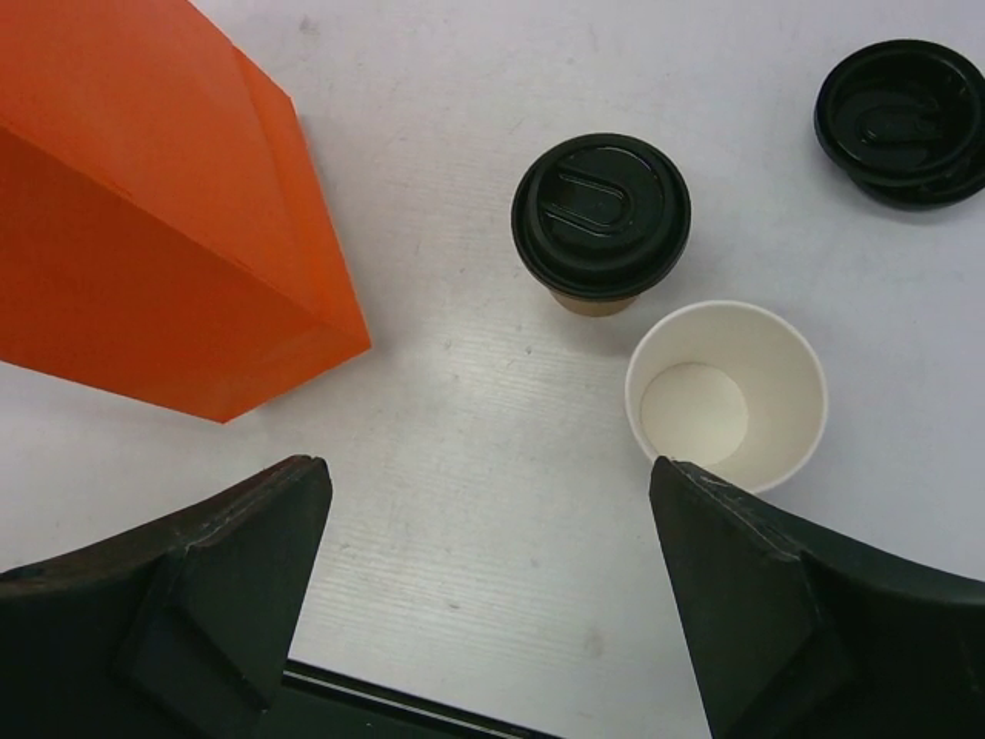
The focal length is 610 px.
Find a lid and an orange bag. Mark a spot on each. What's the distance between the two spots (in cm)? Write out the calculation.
Lid: at (604, 203), depth ~ 29.3 cm
Orange bag: at (176, 277), depth ~ 24.9 cm
Offset in the image plane ~ 19.0 cm
Depth offset = 29.3 - 24.9 = 4.4 cm
Distance = sqrt(offset in the image plane**2 + depth offset**2) = sqrt(19.0**2 + 4.4**2) = 19.5 cm
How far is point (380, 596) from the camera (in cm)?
37.9
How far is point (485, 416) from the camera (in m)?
0.39
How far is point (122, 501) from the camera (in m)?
0.42
